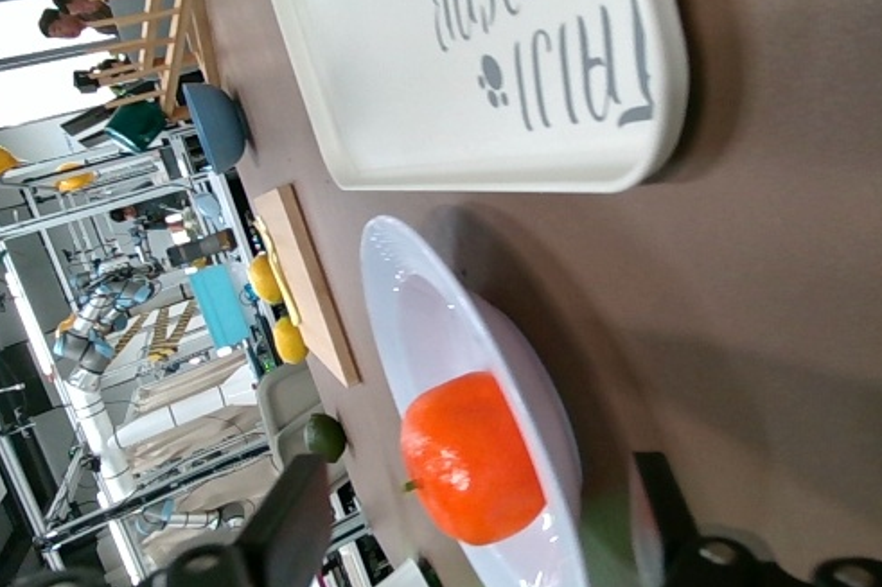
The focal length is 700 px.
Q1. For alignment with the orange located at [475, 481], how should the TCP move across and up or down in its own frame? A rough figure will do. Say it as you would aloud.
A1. Left eight millimetres / down fifty-four millimetres.

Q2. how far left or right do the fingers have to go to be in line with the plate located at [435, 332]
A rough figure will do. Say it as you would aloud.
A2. Left thirty-five millimetres.

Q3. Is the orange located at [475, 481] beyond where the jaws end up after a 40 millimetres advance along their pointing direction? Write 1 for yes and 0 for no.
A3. 1

